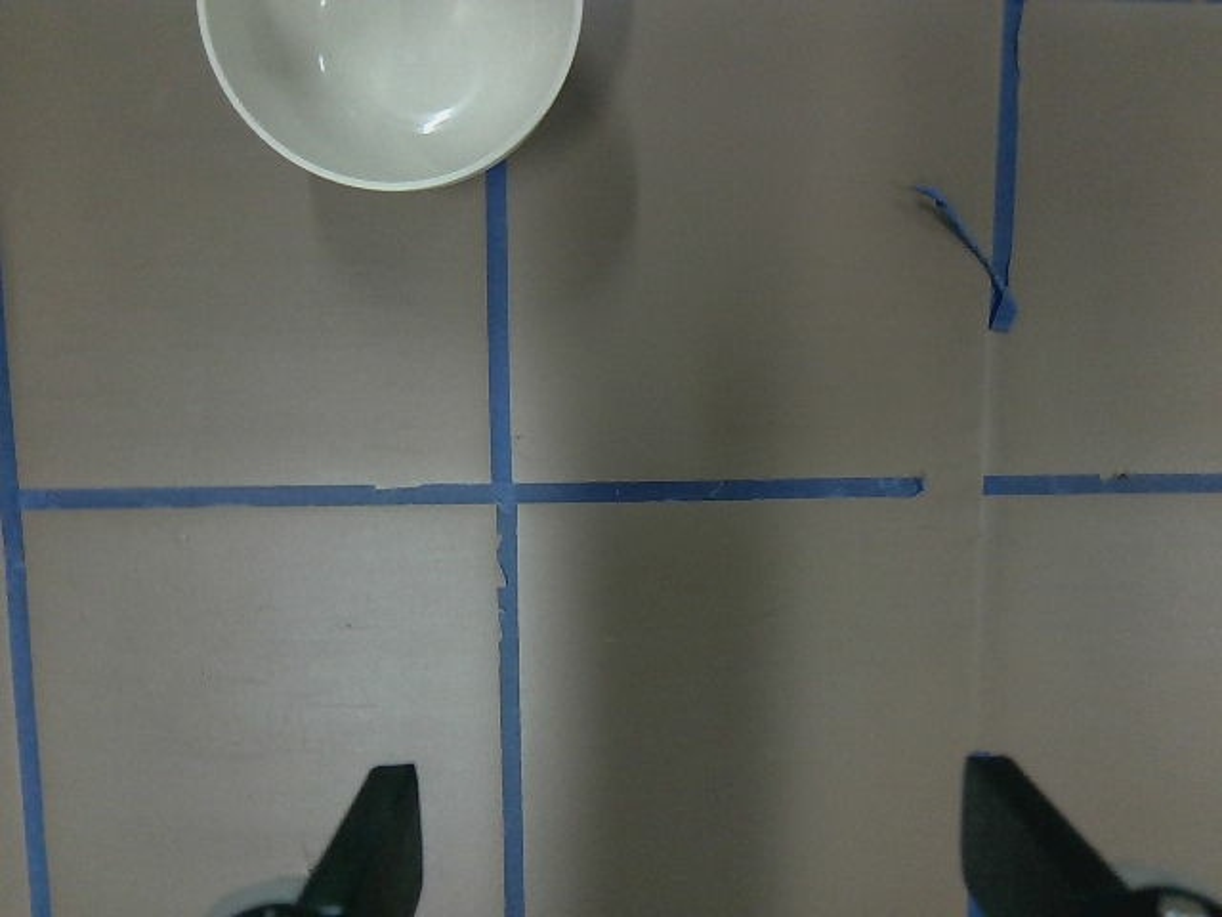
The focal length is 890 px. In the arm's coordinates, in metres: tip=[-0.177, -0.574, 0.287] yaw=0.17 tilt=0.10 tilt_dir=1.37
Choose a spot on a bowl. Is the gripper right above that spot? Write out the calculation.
Bowl: pixel (392, 86)
Where the gripper would land: (626, 561)
Error right in the picture ≈ -0.108 m
Error up in the picture ≈ 0.230 m
Picture right, in the arm's axes = (cos(yaw), sin(yaw)) = (cos(0.17), sin(0.17)) = (0.986, 0.169)
Picture up, in the arm's axes = (-sin(yaw), cos(yaw)) = (-0.169, 0.986)
Move = error right × picture right + error up × picture up = -0.108 × (0.986, 0.169) + 0.230 × (-0.169, 0.986) = (-0.145, 0.209) m
New position = tip + move = (-0.177, -0.574) + (-0.145, 0.209) = (-0.322, -0.365) m
Distance to move = √((-0.145)² + 0.209²) = 0.254 m
Lined up (within 0.02 m)? 0.254 ≥ 0.02, so no
